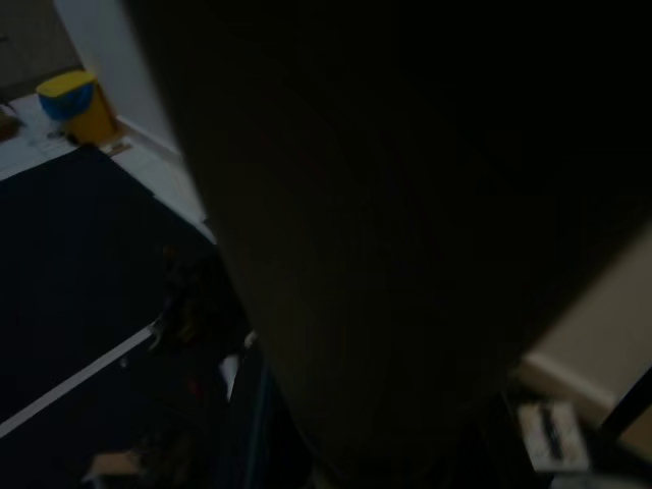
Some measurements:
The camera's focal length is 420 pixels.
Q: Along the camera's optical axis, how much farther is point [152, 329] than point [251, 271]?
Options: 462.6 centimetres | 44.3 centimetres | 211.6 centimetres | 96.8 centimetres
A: 96.8 centimetres
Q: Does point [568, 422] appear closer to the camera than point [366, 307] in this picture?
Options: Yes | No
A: No
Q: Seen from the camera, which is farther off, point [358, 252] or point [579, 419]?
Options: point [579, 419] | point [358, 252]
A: point [579, 419]
